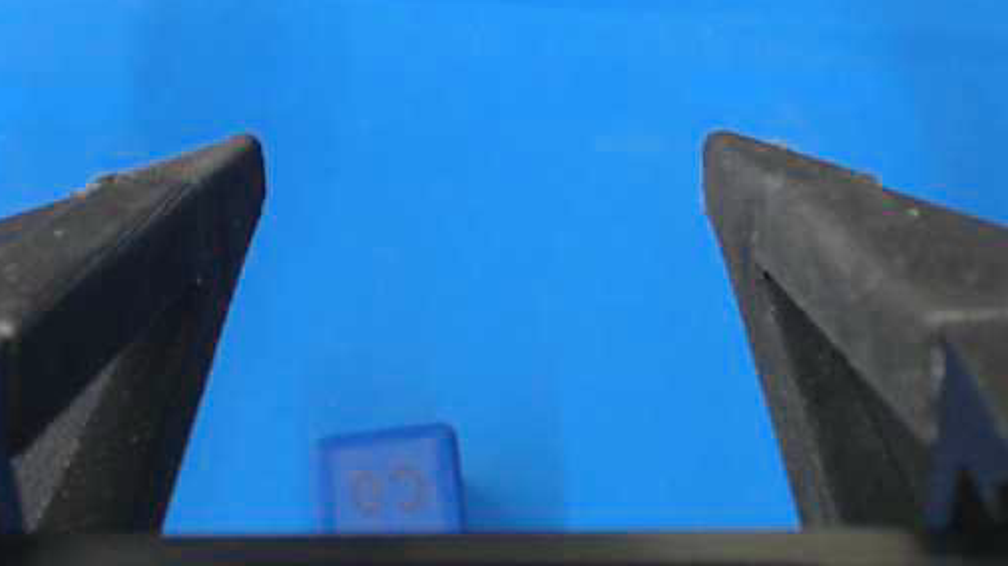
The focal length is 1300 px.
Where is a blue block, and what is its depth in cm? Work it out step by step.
Pixel: (391, 481)
Endpoints: (322, 484), (459, 478)
Span in the image = √((459 - 322)² + (484 - 478)²) = 137 px
Physical span ≈ 3.6 cm
Distance = focal length · physical span / span in the image = 1300 · 3.6 / 137 = 34.2 cm
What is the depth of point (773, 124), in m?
0.48
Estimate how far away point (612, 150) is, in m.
0.47
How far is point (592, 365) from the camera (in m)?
0.42
